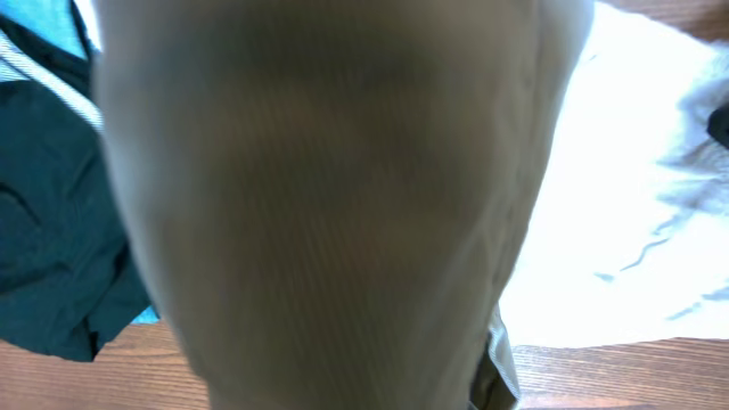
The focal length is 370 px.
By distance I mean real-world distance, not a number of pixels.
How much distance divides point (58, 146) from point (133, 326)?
21.1 cm

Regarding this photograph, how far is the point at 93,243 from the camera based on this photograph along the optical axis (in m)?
0.299

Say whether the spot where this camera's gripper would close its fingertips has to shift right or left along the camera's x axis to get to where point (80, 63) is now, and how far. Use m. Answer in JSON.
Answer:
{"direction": "left", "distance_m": 0.233}

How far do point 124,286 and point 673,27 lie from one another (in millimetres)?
478

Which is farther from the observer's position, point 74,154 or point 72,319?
point 72,319

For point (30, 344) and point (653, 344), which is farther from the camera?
point (30, 344)

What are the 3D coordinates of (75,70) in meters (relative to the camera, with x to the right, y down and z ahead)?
(-0.235, -0.110, 0.296)

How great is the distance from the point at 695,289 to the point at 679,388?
0.093m

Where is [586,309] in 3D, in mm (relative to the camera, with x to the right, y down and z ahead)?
(181, 85, 302)

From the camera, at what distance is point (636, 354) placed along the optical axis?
1.015 ft

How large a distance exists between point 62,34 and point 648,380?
0.566m

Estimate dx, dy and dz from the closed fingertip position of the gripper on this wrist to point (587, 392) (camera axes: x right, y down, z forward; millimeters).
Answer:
(197, 131, 230)

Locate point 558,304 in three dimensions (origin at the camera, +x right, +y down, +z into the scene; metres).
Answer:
(0.158, 0.081, 0.303)

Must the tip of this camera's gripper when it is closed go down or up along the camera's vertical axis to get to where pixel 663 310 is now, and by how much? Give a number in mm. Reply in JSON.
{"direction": "down", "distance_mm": 49}

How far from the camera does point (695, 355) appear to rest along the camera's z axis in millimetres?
301

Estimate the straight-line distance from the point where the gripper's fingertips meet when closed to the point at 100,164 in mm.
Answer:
289

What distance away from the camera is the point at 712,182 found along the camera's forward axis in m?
0.259

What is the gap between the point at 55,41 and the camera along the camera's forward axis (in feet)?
0.973

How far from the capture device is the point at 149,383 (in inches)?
16.50

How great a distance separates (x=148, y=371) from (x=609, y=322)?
47.1 centimetres

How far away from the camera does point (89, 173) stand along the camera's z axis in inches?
11.34

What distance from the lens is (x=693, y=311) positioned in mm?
288

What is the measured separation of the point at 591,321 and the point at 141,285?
15.54 inches

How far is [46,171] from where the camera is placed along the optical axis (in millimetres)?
301
